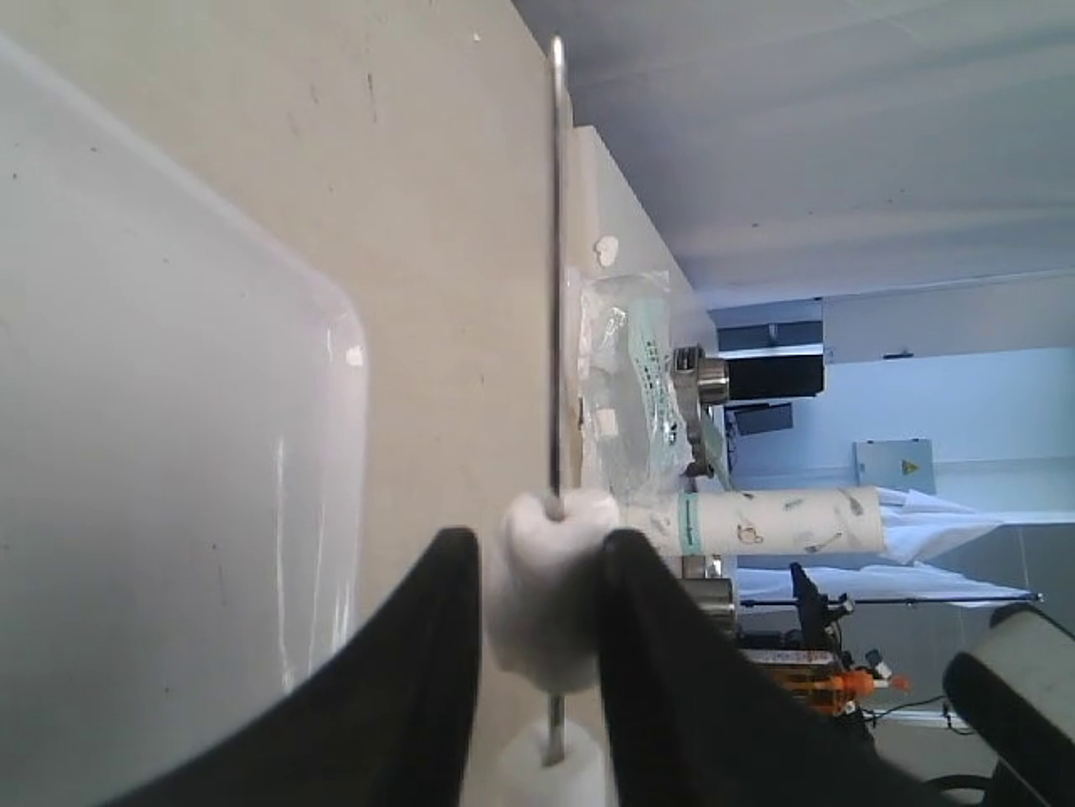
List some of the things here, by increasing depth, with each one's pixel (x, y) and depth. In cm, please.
1. white plastic tray: [183, 399], 24.5 cm
2. clear plastic bag: [635, 448], 74.9 cm
3. paper towel roll: [808, 522], 81.3 cm
4. gray electrical box: [894, 464], 430.8 cm

